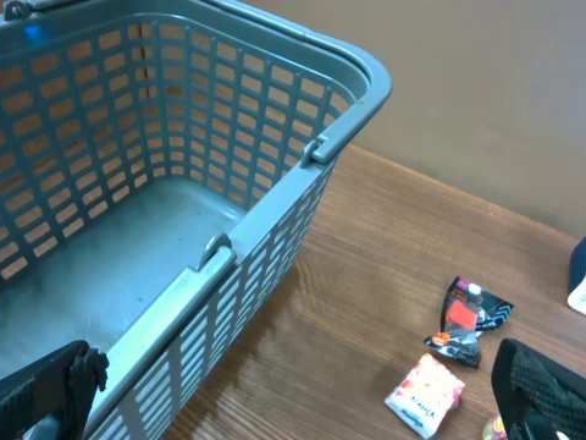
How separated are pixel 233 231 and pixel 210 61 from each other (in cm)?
30.7

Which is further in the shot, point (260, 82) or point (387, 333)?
point (387, 333)

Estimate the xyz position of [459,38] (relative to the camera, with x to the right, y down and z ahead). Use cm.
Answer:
(24.2, -26.4, 57.1)

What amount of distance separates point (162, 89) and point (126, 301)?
0.250 m

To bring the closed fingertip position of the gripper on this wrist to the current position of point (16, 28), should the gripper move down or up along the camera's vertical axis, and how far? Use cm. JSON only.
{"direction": "up", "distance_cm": 19.2}

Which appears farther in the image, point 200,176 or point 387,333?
point 200,176

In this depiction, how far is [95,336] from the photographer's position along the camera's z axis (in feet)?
1.321

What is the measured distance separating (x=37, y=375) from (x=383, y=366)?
43.2 cm

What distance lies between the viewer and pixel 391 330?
487 mm

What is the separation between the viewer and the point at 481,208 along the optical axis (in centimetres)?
67.5

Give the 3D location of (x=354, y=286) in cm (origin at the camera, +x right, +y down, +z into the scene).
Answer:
(8.2, 8.8, 52.4)

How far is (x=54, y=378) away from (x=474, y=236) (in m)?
0.641

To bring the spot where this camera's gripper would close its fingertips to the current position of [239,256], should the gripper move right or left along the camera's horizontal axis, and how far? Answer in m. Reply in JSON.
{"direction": "left", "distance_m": 0.025}

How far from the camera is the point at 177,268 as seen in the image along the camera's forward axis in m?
0.470

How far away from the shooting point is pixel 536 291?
565mm

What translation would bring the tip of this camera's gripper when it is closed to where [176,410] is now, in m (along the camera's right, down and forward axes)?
(-0.096, 0.122, 0.229)

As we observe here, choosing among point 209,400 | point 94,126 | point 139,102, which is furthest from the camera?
point 139,102

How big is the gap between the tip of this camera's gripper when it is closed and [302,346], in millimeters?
378

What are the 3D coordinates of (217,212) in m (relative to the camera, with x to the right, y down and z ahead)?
(-0.102, -0.011, 0.543)

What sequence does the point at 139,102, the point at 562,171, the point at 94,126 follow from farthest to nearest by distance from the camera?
the point at 562,171 → the point at 139,102 → the point at 94,126

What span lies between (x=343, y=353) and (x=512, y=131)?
17.42 inches

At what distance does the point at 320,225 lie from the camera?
593mm

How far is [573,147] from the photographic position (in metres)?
0.593

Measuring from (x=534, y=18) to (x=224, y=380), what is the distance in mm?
594

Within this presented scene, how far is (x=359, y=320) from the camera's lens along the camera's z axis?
1.607ft

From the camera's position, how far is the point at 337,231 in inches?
23.15

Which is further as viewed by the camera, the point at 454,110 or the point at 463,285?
the point at 454,110
